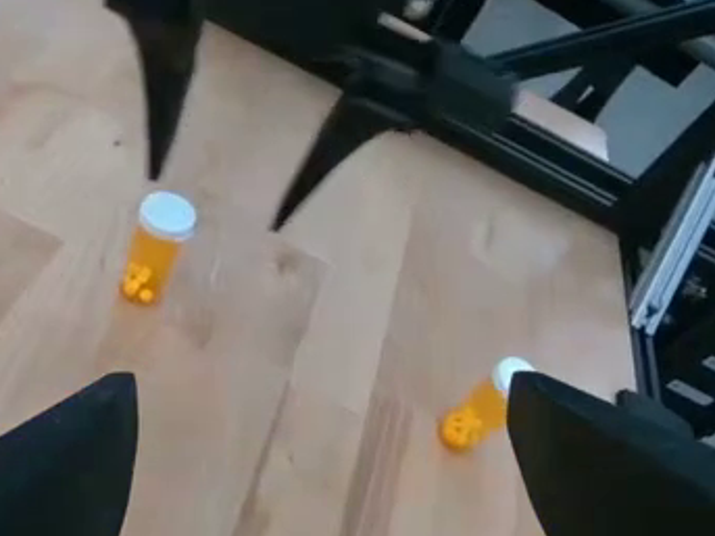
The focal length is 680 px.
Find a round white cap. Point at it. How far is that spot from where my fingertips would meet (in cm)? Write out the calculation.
Where the fingertips would meet: pixel (328, 406), depth ≈ 11.0 cm
Round white cap: pixel (165, 209), depth ≈ 31.8 cm
Ahead = object depth − fingertip depth = 31.8 − 11.0 = 20.8 cm
Right of the fingertips ≈ -5.7 cm
Down from the fingertips ≈ -5.6 cm
Total distance = √(ahead² + right² + down²) = √(20.8² + (-5.7)² + (-5.6)²) = 22.3 cm
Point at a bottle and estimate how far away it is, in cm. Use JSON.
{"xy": [476, 418], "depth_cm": 35.8}
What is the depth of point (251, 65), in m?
0.537
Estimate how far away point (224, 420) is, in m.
0.330
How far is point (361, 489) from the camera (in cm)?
33.3
